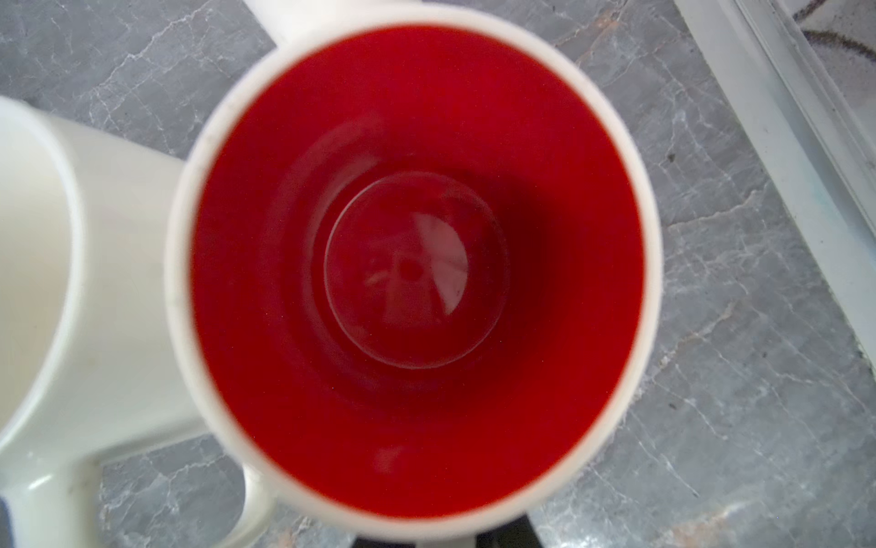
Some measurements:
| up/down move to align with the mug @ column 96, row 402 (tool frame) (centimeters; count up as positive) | 3.6 |
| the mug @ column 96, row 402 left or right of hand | left |
